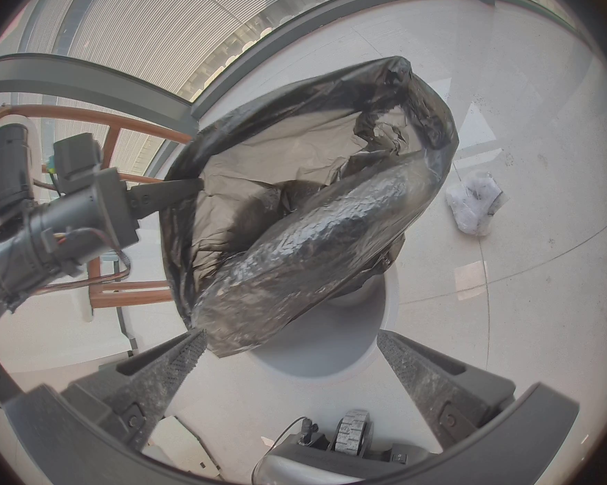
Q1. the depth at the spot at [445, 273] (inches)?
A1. The spot at [445, 273] sits about 11.7 in away.

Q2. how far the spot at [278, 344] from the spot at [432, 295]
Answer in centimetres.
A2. Around 30.6 cm.

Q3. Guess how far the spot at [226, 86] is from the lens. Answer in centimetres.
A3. I'd estimate 58.3 cm.

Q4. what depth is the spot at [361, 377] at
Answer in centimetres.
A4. 35.8 cm from the camera.

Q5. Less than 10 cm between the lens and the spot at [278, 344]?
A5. No

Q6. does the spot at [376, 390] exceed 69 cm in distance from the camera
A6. No

